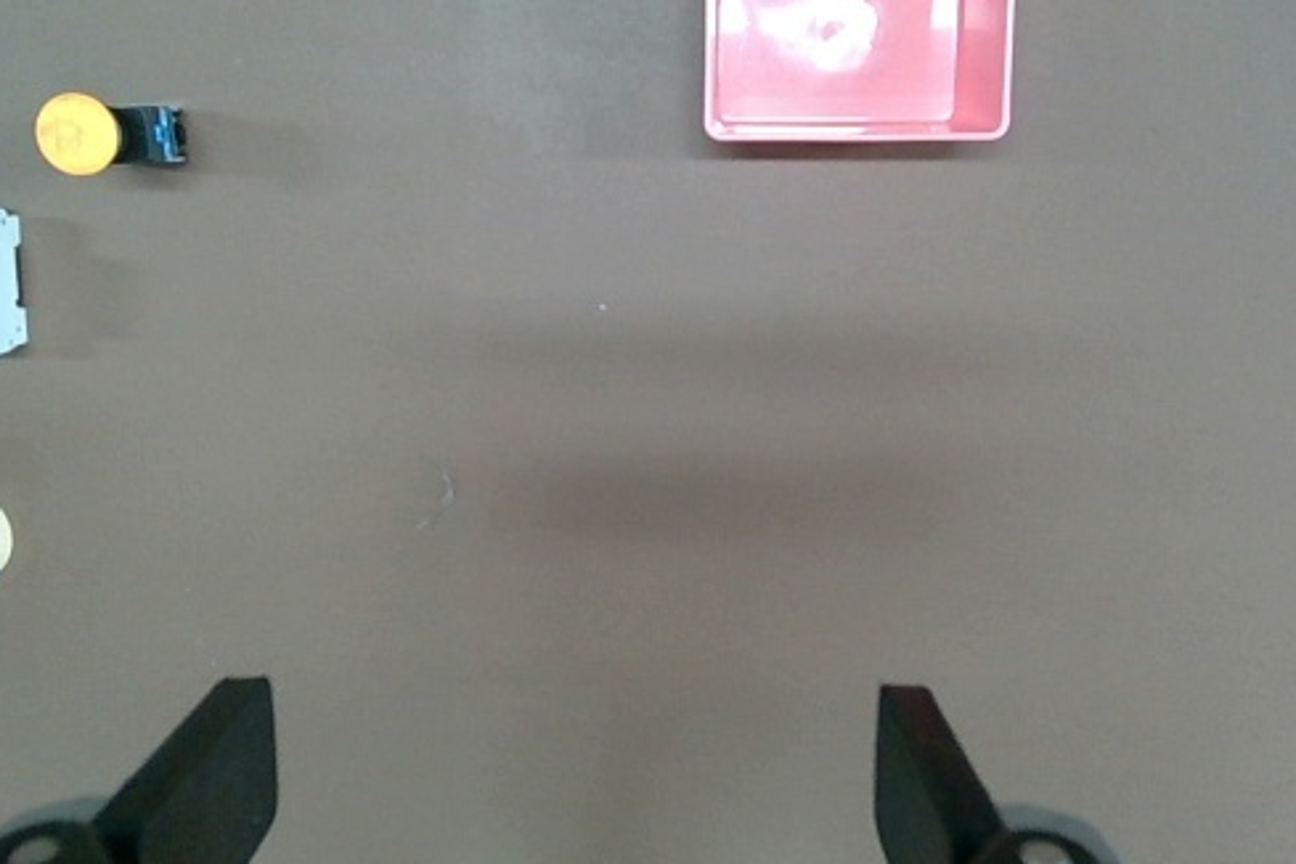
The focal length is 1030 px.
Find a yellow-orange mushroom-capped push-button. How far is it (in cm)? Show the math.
Location: (83, 136)
Opposite edges: (35, 133), (184, 133)
Size in pixels = 184 - 35 = 149 px
True size ≈ 7.6 cm
Depth = focal length * true size / size in pixels = 1030 * 7.6 / 149 = 52.5 cm
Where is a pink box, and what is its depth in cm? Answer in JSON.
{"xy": [854, 14], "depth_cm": 54.3}
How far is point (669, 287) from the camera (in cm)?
57.2
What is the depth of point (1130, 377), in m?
0.575
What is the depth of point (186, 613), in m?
0.611
